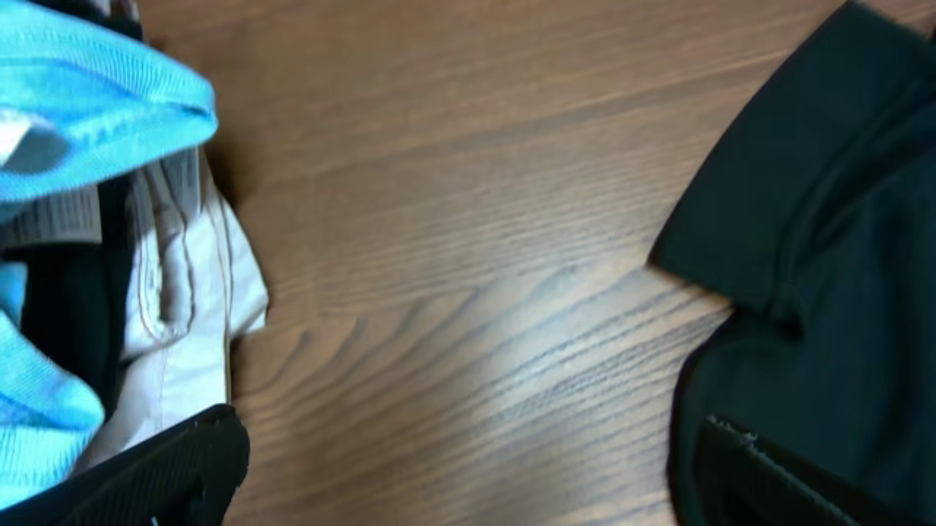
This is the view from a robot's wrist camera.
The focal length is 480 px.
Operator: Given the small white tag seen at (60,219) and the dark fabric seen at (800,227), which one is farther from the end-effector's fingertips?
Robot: The dark fabric.
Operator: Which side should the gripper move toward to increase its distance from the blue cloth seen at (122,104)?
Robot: Right.
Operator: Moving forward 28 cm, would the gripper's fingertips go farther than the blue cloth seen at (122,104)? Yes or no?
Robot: Yes.
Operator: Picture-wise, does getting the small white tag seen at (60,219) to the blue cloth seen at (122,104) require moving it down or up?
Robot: Up.
